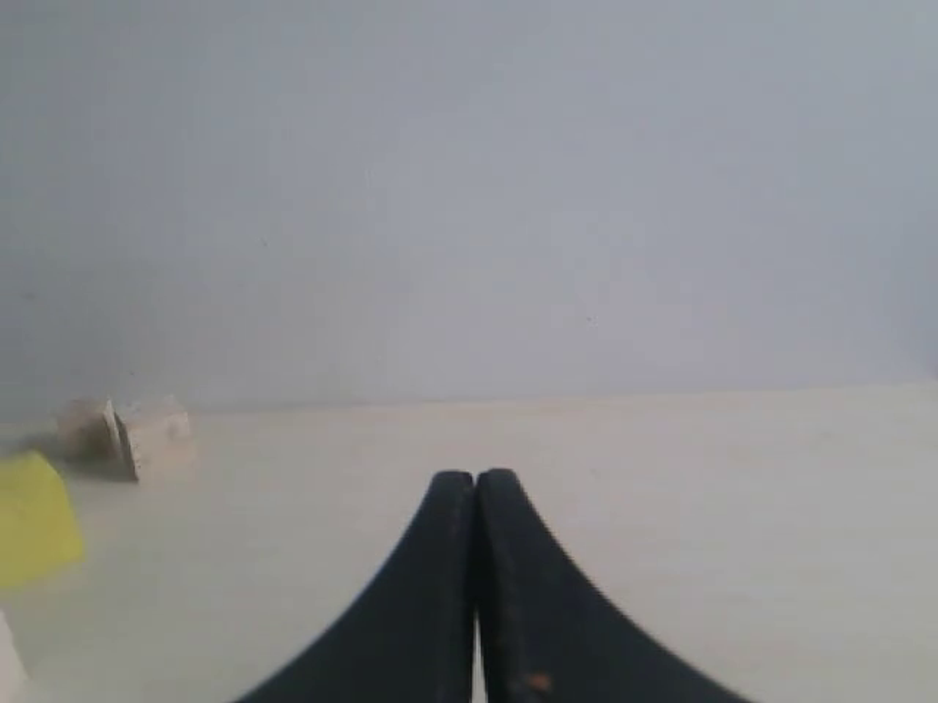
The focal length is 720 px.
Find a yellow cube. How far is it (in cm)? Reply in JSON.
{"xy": [40, 538], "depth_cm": 49.6}
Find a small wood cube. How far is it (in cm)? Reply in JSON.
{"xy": [154, 431], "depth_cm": 60.7}
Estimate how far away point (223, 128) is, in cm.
64.0
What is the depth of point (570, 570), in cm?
8.6
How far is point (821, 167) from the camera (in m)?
0.64
